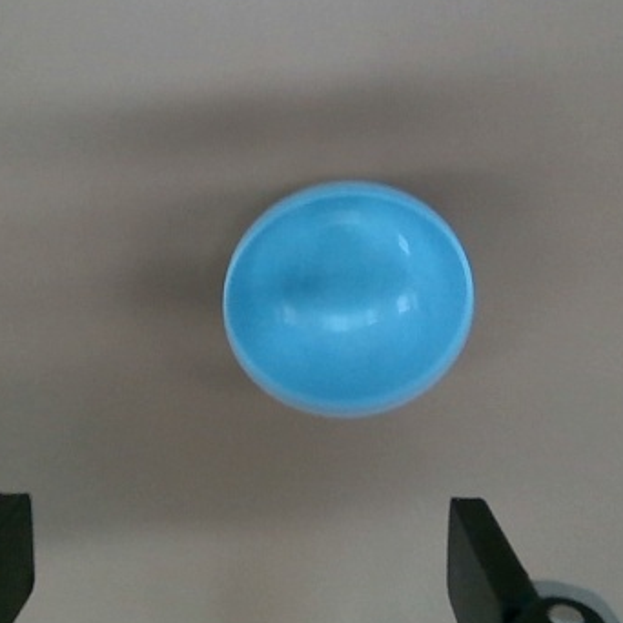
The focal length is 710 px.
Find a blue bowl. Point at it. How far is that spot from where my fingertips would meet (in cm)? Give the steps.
Where the fingertips would meet: at (243, 513), depth: about 16.4 cm
Blue bowl: at (348, 303), depth: about 42.0 cm
Ahead = object depth - fingertip depth = 42.0 - 16.4 = 25.6 cm
Right of the fingertips: about 4.6 cm
Down from the fingertips: about -2.9 cm
Straight-line distance = sqrt(ahead^2 + right^2 + down^2) = sqrt(25.6^2 + 4.6^2 + (-2.9)^2) = 26.2 cm
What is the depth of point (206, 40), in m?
0.378
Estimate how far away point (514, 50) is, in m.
0.384
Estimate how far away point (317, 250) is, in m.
0.407
